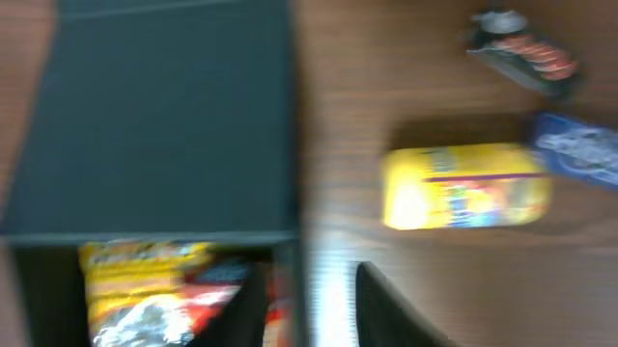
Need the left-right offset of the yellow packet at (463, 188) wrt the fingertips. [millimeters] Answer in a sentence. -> In the left-right direction, the yellow packet at (463, 188) is displaced from the claw by 98 millimeters to the right.
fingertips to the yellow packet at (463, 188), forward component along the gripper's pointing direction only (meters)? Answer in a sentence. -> In the pointing direction, the distance still to close between the jaws and the yellow packet at (463, 188) is 0.102 meters.
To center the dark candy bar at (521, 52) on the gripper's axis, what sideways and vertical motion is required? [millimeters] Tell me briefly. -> Shift 147 millimeters to the right and 58 millimeters up.
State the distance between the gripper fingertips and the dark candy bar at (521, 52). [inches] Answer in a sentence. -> The gap between the jaw tips and the dark candy bar at (521, 52) is about 8.8 inches.
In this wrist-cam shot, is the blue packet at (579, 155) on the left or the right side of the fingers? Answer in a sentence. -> Relative to my fingers, the blue packet at (579, 155) is on my right.
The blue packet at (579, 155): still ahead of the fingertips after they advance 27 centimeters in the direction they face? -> No
